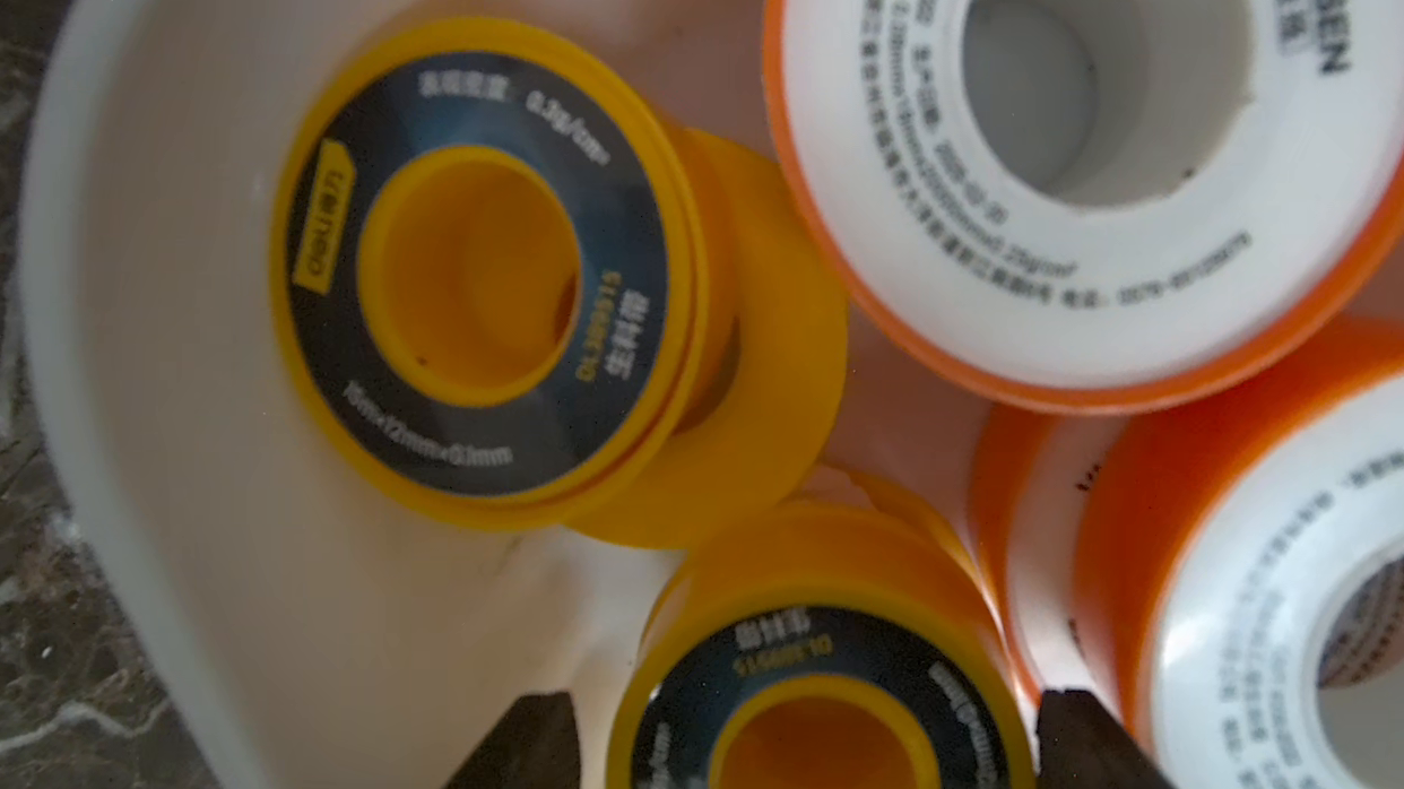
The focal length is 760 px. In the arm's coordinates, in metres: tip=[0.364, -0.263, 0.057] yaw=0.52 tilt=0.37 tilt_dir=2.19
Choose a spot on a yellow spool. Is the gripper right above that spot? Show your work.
Yellow spool: pixel (821, 776)
Where the gripper would land: (802, 711)
Gap right in the image ≈ 0.003 m
Gap up in the image ≈ -0.009 m
Image right, in the arm's axes = (cos(yaw), sin(yaw)) = (cos(0.52), sin(0.52)) = (0.868, 0.497)
Image up, in the arm's axes = (-sin(yaw), cos(yaw)) = (-0.497, 0.868)
Move = gap right * image right + gap up * image up = 0.003 * (0.868, 0.497) + (-0.009) * (-0.497, 0.868) = (0.007, -0.006) m
Goal = tip + move = (0.364, -0.263) + (0.007, -0.006) = (0.371, -0.269) m
Distance to move = sqrt(0.007^2 + (-0.006)^2) = 0.009 m
Lined up (within 0.02 m)? 0.009 < 0.02, so yes
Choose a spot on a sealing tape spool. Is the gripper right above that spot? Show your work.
Sealing tape spool: pixel (1175, 230)
Where the gripper would land: (802, 711)
Gap right in the image ≈ 0.041 m
Gap up in the image ≈ 0.057 m
Image right, in the arm's axes = (cos(yaw), sin(yaw)) = (cos(0.52), sin(0.52)) = (0.868, 0.497)
Image up, in the arm's axes = (-sin(yaw), cos(yaw)) = (-0.497, 0.868)
Move = gap right * image right + gap up * image up = 0.041 * (0.868, 0.497) + 0.057 * (-0.497, 0.868) = (0.007, 0.070) m
Goal = tip + move = (0.364, -0.263) + (0.007, 0.070) = (0.371, -0.193) m
Distance to move = sqrt(0.007^2 + 0.070^2) = 0.070 m
Lined up (within 0.02 m)? 0.070 >= 0.02, so no
